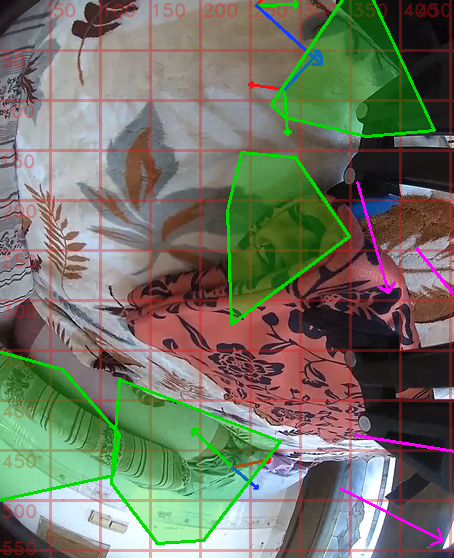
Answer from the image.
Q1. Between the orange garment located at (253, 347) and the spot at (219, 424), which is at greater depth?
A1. spot at (219, 424)

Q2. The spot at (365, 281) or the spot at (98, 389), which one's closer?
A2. spot at (365, 281)

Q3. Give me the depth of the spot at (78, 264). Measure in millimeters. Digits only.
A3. 248

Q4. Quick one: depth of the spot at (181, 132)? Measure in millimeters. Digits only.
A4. 99

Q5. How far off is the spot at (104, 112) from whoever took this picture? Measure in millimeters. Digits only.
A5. 100

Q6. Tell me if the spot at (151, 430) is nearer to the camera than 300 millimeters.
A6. No

